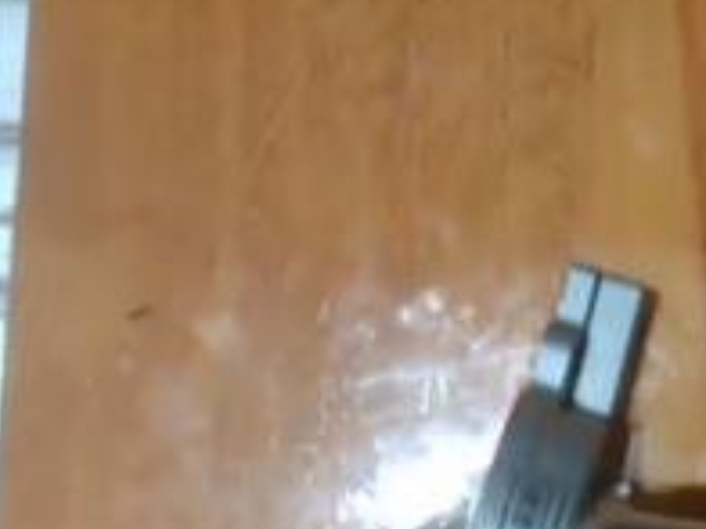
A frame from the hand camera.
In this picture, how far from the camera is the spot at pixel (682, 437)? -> Around 17.3 in.
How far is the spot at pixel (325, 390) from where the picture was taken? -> The depth is 18.0 in.
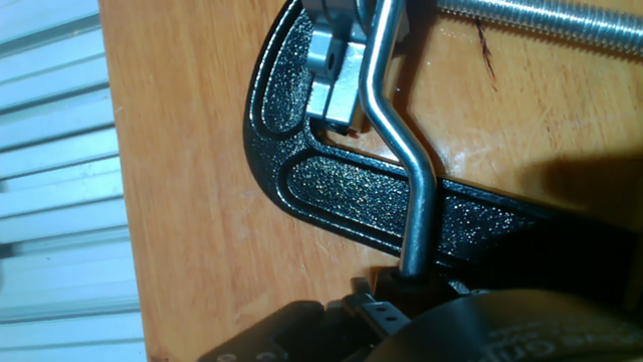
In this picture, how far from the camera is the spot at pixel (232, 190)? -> Around 10.4 in.
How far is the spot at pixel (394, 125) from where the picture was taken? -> The depth is 7.4 in.
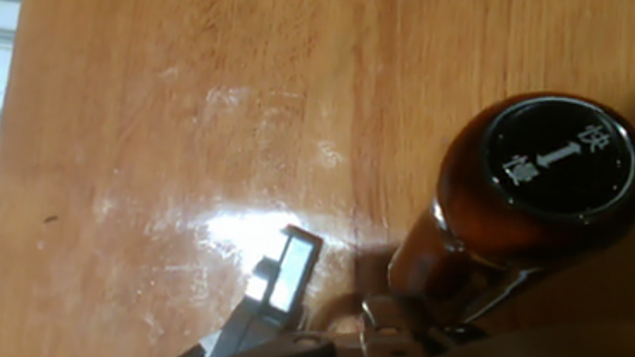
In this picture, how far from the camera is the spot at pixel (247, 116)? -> Around 16.0 in.
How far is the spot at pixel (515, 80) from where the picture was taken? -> The depth is 15.8 in.
